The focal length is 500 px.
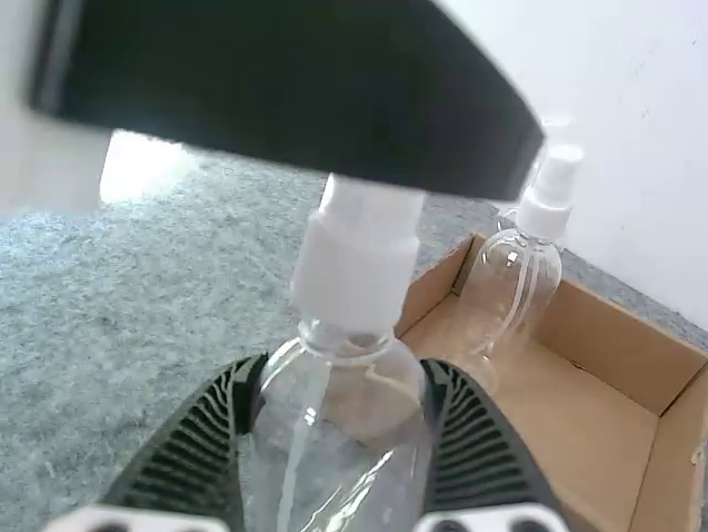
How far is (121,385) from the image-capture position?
251 millimetres

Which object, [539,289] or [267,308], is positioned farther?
[267,308]

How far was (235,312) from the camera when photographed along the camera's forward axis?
1.008 ft

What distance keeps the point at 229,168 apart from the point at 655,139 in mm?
353

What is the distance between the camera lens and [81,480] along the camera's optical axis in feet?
0.693

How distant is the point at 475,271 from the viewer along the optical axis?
0.872 ft

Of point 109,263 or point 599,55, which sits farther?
point 599,55

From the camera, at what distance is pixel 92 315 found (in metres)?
0.282

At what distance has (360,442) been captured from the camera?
3.93 inches

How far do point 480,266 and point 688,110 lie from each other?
0.803 feet

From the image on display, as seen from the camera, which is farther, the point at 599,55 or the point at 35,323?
the point at 599,55

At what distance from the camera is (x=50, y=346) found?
261mm

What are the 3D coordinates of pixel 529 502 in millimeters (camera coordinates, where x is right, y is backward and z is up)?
(26, -75, -36)

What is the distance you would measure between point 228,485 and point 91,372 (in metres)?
0.203

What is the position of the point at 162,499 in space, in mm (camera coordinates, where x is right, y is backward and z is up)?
(-29, -77, -36)

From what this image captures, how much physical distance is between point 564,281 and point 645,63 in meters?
0.200

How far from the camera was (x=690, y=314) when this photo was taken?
41.3 centimetres

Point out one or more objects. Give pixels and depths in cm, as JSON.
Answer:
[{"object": "bottle", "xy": [333, 445], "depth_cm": 10.0}]
